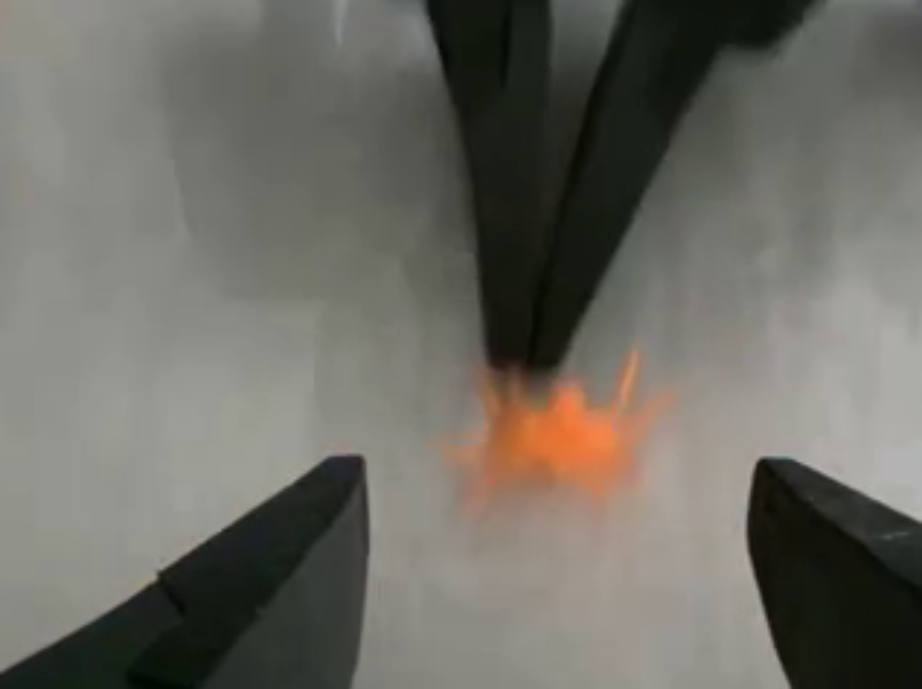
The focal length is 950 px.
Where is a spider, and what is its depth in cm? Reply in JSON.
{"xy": [562, 443], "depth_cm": 14.1}
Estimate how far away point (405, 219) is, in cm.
16.3
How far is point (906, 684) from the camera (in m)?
0.077
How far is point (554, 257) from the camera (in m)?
0.136
